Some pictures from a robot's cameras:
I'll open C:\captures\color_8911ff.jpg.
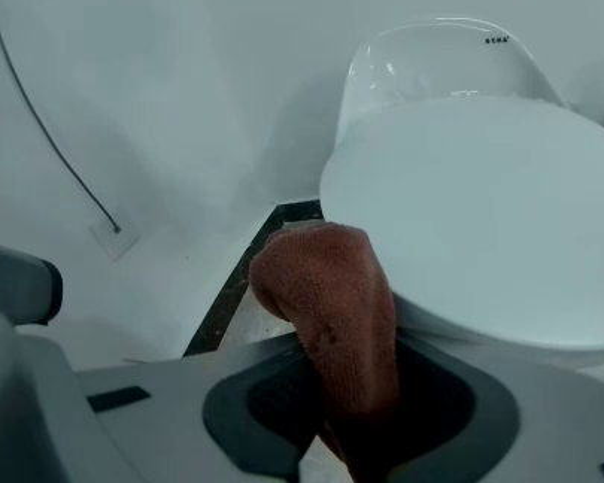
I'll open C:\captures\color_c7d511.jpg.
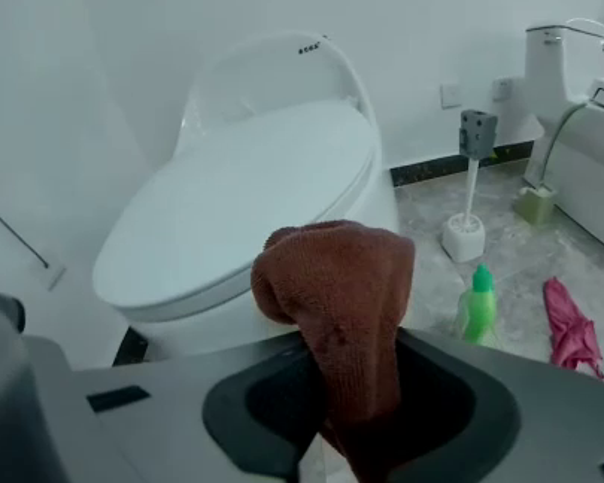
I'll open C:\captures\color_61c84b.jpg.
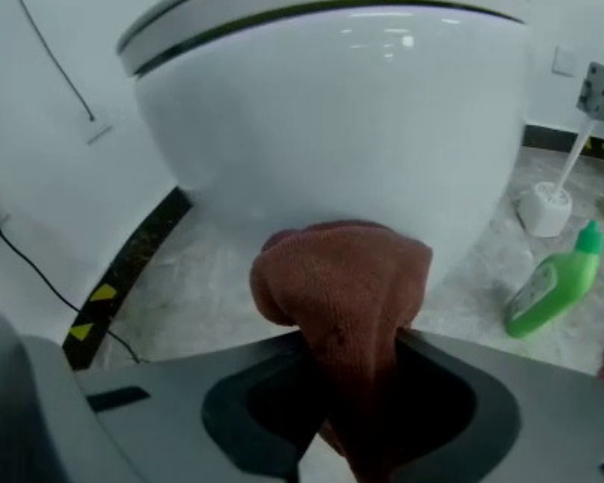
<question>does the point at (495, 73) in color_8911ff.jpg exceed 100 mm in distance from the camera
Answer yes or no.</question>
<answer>yes</answer>
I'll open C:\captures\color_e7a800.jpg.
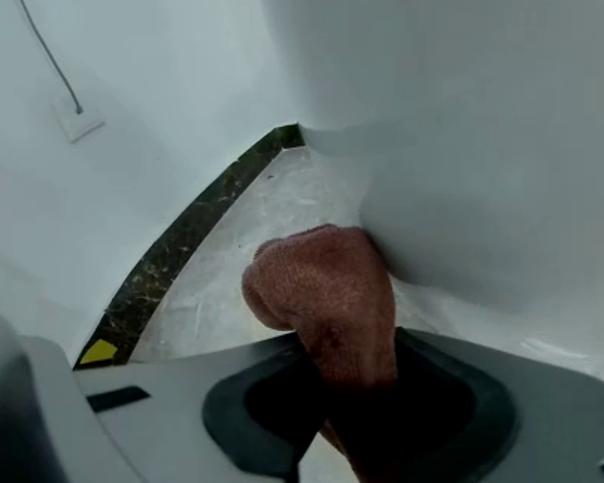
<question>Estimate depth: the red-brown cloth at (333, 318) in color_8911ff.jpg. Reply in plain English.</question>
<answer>Close to 79 mm.</answer>
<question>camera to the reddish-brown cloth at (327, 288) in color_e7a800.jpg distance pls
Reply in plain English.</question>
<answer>I'd estimate 79 mm.</answer>
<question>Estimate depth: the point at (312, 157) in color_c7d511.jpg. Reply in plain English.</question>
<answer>Estimated at 203 mm.</answer>
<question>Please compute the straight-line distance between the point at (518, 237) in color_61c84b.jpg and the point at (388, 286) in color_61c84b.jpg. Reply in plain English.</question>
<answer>That's roughly 524 mm.</answer>
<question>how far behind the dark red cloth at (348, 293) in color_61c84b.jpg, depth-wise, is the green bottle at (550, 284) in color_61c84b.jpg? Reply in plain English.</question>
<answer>Close to 87 mm.</answer>
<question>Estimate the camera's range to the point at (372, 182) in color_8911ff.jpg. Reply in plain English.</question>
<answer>158 mm from the camera.</answer>
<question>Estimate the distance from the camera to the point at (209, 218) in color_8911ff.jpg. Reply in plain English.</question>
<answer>It's roughly 709 mm from the lens.</answer>
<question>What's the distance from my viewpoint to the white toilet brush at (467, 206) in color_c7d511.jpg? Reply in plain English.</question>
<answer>About 454 mm.</answer>
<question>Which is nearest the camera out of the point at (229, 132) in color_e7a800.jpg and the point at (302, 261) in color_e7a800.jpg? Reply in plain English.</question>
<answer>The point at (302, 261) in color_e7a800.jpg, by the look of it.</answer>
